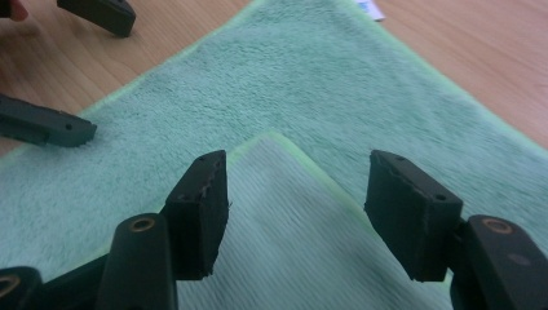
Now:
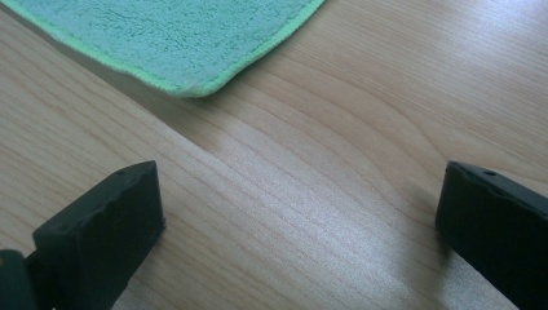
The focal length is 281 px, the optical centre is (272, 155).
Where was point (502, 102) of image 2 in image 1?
out of view
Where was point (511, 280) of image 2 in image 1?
on the gripper
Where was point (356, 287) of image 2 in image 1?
out of view
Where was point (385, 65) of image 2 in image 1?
out of view
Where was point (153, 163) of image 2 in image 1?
on the gripper
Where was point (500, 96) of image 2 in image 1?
out of view
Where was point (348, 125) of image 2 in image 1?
out of view
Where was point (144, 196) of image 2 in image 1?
on the gripper
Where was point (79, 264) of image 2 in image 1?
on the gripper
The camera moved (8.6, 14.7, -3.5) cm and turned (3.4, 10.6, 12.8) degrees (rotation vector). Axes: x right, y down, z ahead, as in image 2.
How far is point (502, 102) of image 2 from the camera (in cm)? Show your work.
In image 1: out of view, so can't triangulate
Depth ≈ 12.0 cm
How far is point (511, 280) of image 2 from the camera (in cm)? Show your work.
In image 1: it moves with the camera, so can't triangulate
Depth ≈ 6.4 cm
